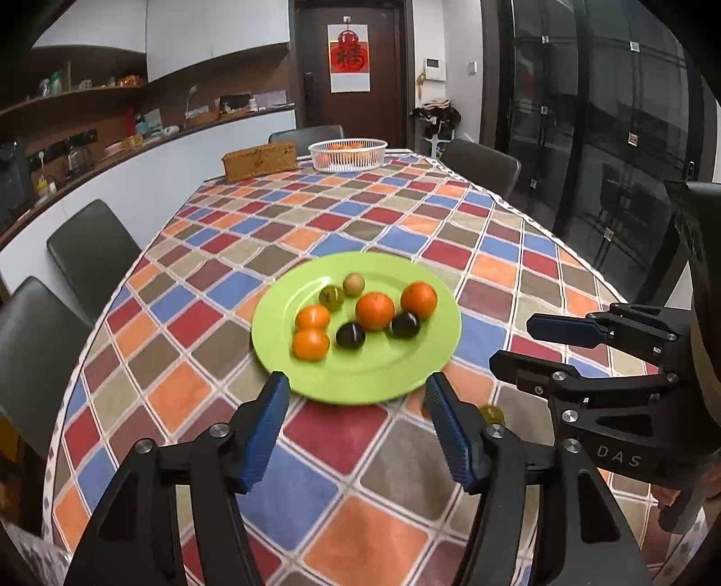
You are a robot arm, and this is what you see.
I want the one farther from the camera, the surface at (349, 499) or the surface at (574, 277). surface at (574, 277)
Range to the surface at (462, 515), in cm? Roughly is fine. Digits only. 15
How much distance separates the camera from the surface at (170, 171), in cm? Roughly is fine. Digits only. 134
